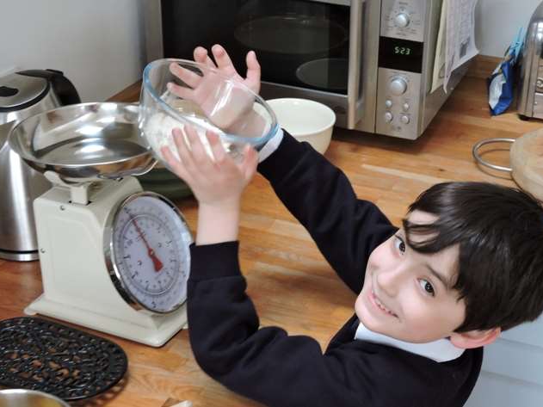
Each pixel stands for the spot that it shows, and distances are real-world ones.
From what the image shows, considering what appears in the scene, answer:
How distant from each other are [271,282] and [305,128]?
435 millimetres

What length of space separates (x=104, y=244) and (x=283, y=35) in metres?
0.68

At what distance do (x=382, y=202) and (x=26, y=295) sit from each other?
1.99ft

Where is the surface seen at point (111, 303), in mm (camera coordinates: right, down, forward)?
(-212, 132, 1207)

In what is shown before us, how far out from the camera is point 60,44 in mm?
1650

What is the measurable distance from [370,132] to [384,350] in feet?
2.37

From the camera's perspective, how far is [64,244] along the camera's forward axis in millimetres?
1200

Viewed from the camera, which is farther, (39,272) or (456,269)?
(39,272)

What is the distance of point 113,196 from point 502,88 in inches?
37.1

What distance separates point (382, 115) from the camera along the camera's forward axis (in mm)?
1681

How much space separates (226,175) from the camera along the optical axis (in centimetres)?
99

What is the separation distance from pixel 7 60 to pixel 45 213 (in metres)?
0.44

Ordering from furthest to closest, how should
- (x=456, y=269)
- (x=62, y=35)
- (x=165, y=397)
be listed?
(x=62, y=35), (x=165, y=397), (x=456, y=269)

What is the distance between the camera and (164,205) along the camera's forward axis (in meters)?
1.23

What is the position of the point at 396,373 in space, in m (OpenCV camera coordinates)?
(0.14, 0.19, 1.04)

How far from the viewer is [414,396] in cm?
104

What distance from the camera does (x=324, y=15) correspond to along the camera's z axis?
161 cm

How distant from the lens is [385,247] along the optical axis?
1.04m

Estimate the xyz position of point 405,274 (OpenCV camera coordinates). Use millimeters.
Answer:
(145, 76, 987)

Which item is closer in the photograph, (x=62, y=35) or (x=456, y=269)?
(x=456, y=269)

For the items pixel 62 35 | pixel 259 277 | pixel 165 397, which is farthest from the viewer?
pixel 62 35

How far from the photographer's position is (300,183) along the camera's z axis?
1275 millimetres
